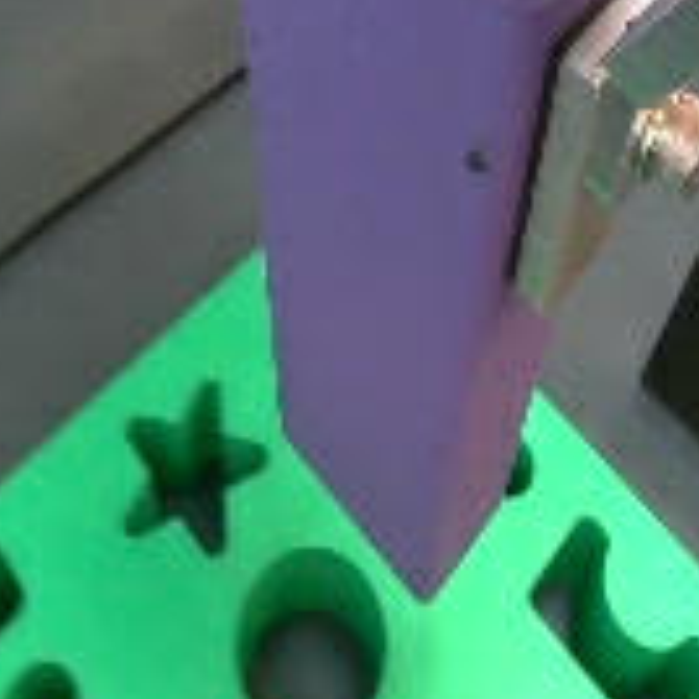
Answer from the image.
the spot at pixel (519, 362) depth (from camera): 177 millimeters
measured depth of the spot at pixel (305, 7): 135 millimeters
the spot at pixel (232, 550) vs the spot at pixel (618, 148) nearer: the spot at pixel (618, 148)
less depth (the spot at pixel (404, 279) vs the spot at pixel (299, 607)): the spot at pixel (404, 279)
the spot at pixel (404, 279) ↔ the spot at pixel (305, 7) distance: 42 millimeters
